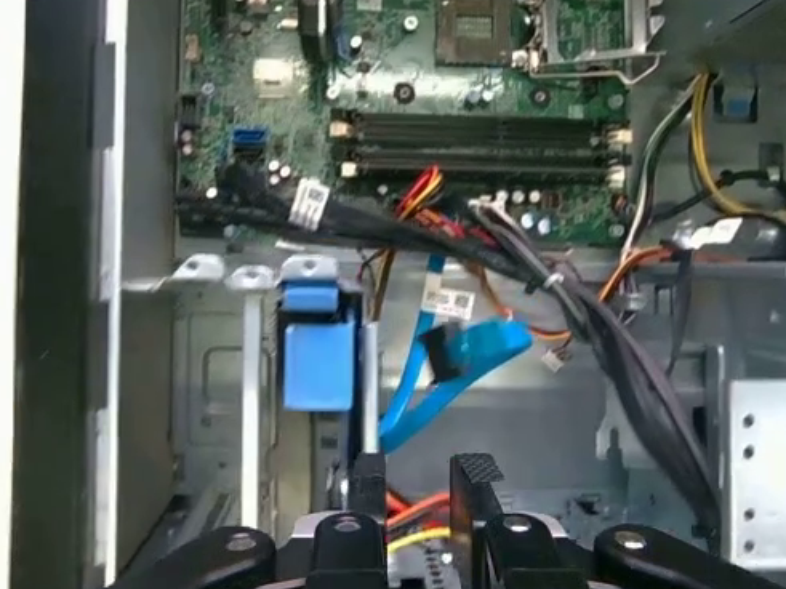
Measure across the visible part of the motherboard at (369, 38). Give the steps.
True size ≈ 24.4 cm
Edges: (182, 32), (646, 49)
Size in the image = sqrt((646 - 182)^2 + (49 - 32)^2) = 464 px
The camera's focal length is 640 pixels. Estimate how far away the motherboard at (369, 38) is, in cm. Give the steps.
Distance = focal length * true size / size in the image = 640 * 24.4 / 464 = 33.7 cm
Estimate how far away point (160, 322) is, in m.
0.317
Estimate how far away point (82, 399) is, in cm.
18.0
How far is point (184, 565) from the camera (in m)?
0.092
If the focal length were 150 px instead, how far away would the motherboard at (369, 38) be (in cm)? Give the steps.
Distance = focal length * true size / size in the image = 150 * 24.4 / 464 = 7.9 cm
